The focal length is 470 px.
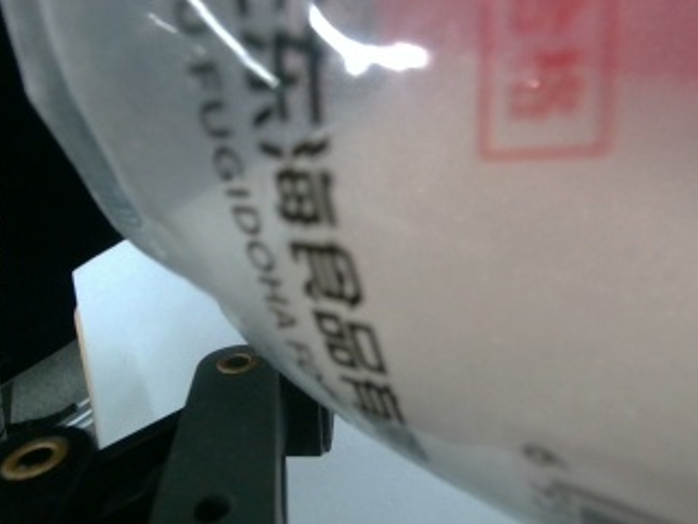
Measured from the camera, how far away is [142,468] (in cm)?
7.4

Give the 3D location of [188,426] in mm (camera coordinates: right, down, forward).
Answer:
(-24, 24, 71)

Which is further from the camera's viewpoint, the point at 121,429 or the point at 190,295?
the point at 190,295

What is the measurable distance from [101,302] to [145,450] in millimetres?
282

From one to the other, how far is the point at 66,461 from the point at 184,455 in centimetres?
1.6

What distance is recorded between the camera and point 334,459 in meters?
0.191

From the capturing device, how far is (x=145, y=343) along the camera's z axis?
0.280 meters

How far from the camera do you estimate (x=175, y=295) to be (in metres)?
0.300

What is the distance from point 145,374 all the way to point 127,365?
18 millimetres

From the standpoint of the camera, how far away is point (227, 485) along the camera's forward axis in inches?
2.42

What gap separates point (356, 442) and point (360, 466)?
1.0cm

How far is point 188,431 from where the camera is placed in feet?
0.231

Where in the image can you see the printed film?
(531, 271)

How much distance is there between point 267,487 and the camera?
6.1 centimetres

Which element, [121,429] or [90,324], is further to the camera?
[90,324]

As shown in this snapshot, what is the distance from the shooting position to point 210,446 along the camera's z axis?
6.8 centimetres

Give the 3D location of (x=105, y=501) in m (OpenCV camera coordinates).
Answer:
(-0.034, 0.033, 0.068)
